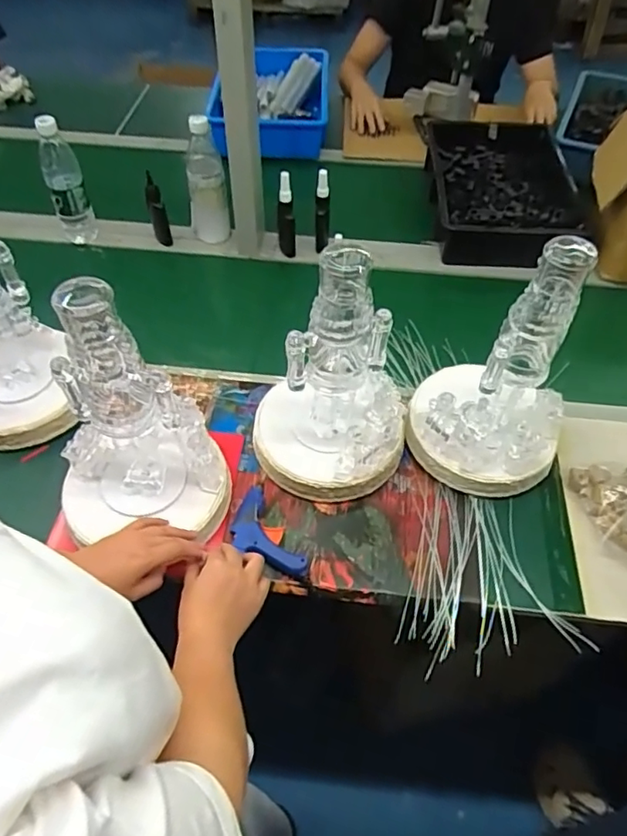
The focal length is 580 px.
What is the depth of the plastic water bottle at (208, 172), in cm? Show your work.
Edges: (200, 115), (213, 244)
Real size ≈ 24.4 cm
Size in pixels = √((213 − 200)² + (244 − 115)²) = 130 px
Depth = focal length × real size / size in pixels = 580 × 24.4 / 130 = 108.9 cm
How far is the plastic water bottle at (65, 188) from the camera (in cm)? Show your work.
Edges: (42, 115), (86, 244)
Real size ≈ 25.0 cm
Size in pixels = √((86 − 42)² + (244 − 115)²) = 136 px
Depth = focal length × real size / size in pixels = 580 × 25.0 / 136 = 106.6 cm
